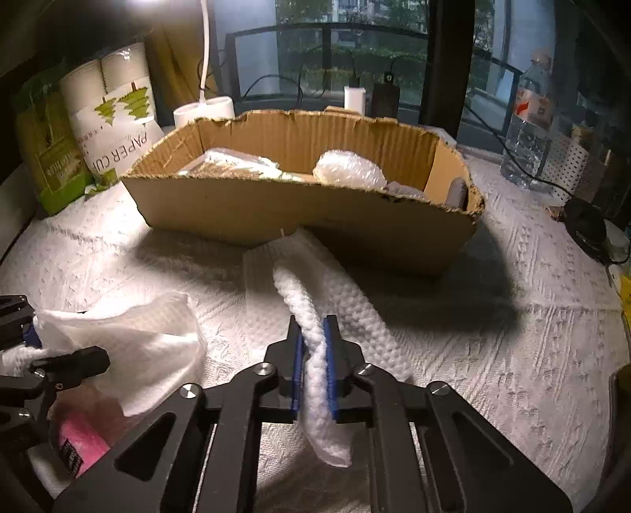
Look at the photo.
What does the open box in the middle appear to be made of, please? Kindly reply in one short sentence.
It appears to be made of brown corrugated cardboard.

Based on this photo, what's the distance between the torn cardboard box at (300, 213) and the point at (305, 314)?
Somewhere around 2.2 inches.

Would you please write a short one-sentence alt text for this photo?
A black gripper holds a white cloth in front of an open box on a covered table.

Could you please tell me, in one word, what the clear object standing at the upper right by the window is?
Bottle

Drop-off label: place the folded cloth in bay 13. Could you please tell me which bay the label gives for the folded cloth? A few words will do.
Bay 13

